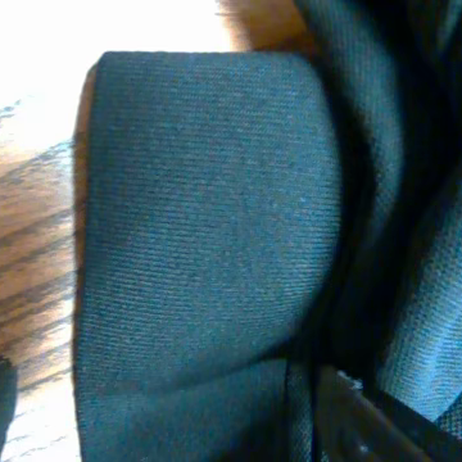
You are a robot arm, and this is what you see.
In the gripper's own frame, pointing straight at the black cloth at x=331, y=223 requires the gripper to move up.
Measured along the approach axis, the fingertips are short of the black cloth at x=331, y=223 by 9 mm.
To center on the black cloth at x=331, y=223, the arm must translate right.
